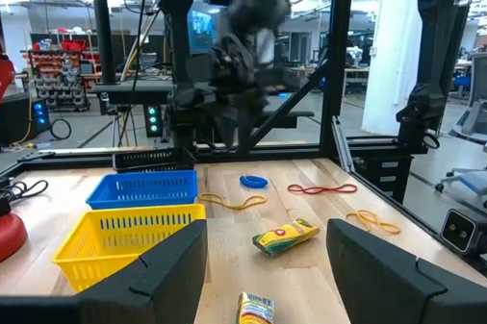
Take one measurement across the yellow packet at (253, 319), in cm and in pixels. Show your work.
Actual size ≈ 3.2 cm
Opposite edges: (237, 318), (272, 321)
Size in pixels = √((272 - 237)² + (321 - 318)²) = 35 px
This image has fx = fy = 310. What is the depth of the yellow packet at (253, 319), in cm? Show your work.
Depth = focal length · actual size / size in pixels = 310 · 3.2 / 35 = 28.3 cm
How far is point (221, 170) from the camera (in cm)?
70.6
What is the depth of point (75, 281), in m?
0.307
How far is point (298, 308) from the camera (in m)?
0.316
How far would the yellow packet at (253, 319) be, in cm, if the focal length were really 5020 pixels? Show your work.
Depth = focal length · actual size / size in pixels = 5020 · 3.2 / 35 = 459.0 cm
